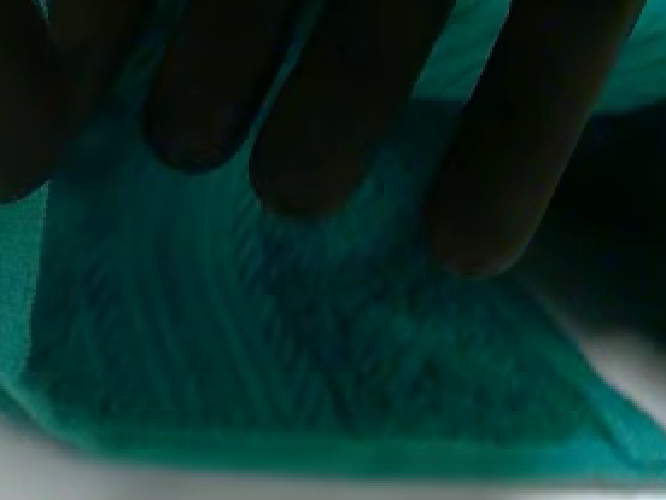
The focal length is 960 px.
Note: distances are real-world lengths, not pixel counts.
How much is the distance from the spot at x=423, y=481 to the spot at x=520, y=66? 6.8 cm
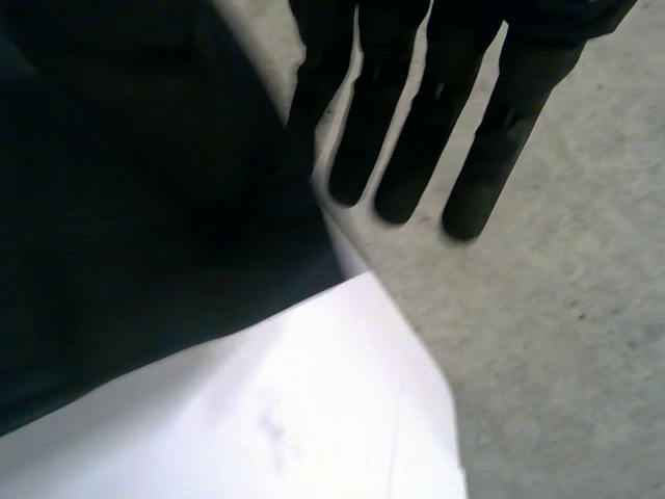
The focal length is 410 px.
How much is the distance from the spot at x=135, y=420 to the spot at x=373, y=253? 46.2 cm
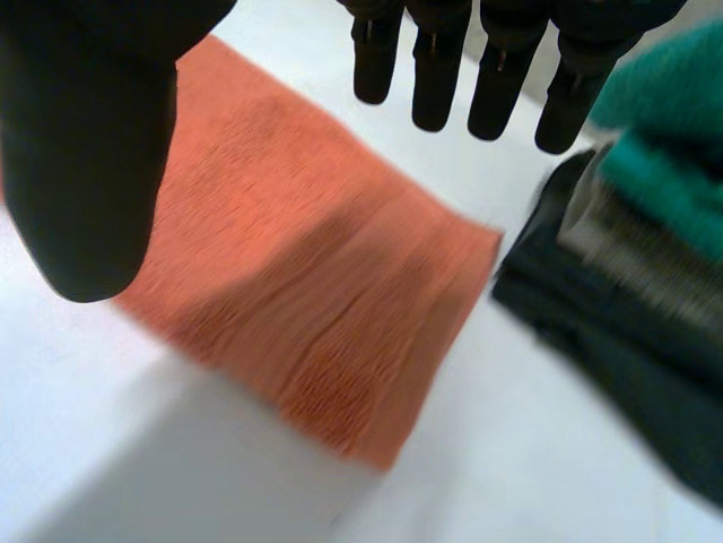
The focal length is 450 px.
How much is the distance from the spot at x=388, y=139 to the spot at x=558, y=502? 26.6 cm
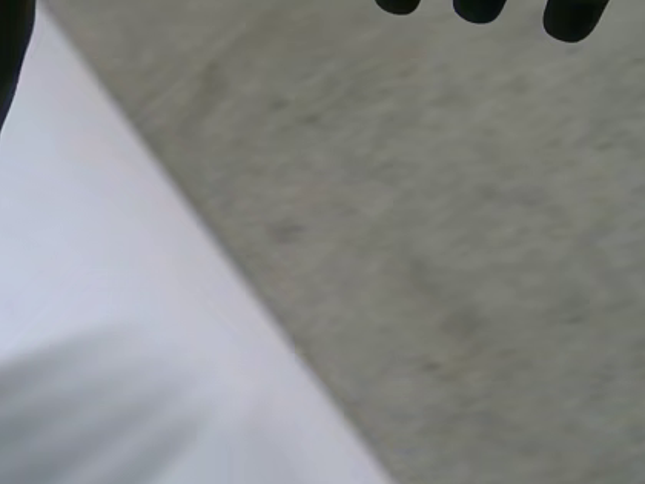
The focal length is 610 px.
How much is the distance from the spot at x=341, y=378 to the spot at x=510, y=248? 21.9 cm
